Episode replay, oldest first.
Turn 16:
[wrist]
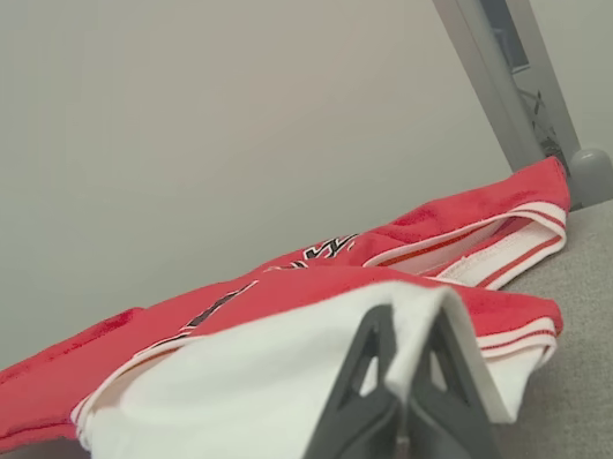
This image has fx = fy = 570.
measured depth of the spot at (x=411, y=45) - 51.8 cm
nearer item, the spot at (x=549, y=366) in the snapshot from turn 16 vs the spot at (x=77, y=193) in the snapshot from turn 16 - the spot at (x=549, y=366) in the snapshot from turn 16
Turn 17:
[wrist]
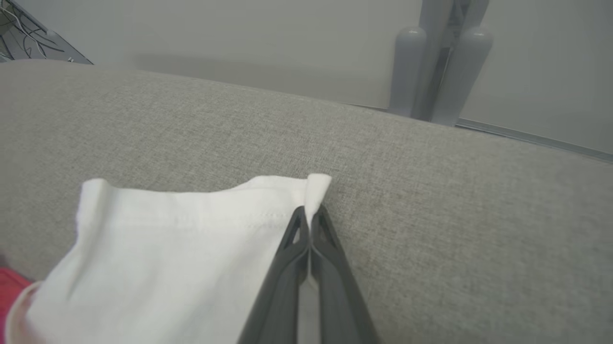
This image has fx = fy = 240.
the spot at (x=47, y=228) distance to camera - 13.9 cm
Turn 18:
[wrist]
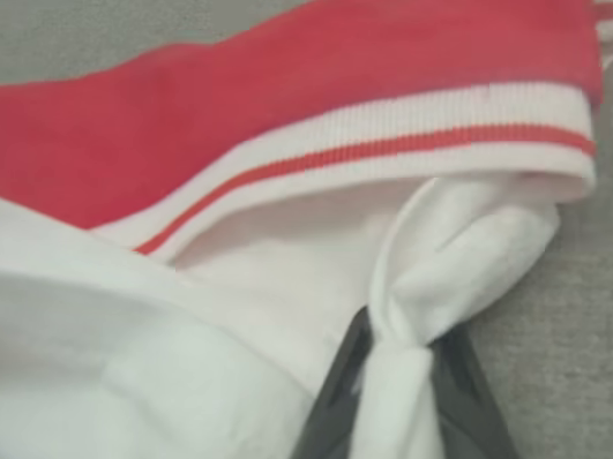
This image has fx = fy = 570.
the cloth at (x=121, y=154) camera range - 15.6 cm
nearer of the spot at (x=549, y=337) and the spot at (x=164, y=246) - the spot at (x=549, y=337)
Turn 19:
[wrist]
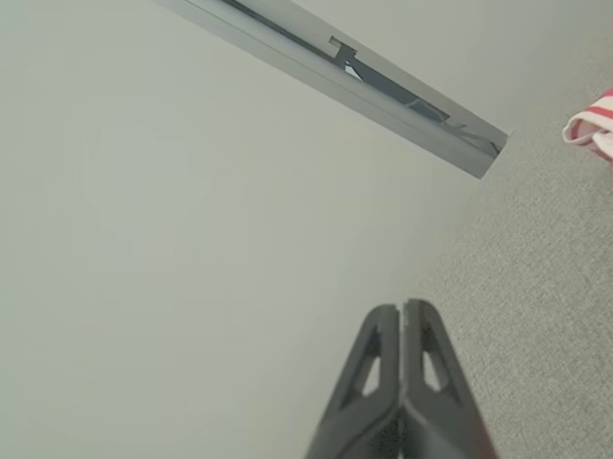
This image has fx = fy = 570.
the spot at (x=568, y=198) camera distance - 31.7 cm
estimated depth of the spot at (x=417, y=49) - 69.8 cm
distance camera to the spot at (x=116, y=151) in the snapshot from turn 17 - 15.9 cm
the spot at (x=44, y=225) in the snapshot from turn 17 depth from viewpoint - 14.1 cm
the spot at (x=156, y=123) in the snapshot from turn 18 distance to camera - 15.5 cm
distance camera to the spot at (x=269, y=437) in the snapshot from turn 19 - 94.3 cm
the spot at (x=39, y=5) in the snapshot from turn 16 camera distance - 61.2 cm
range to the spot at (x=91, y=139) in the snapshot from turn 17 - 17.3 cm
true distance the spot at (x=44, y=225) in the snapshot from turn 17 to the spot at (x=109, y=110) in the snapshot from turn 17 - 9.3 cm
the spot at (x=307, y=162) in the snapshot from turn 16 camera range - 61.4 cm
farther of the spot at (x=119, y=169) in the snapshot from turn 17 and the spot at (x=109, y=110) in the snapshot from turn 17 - the spot at (x=109, y=110) in the snapshot from turn 17
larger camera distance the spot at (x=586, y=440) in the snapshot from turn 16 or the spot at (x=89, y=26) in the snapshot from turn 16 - the spot at (x=89, y=26) in the snapshot from turn 16
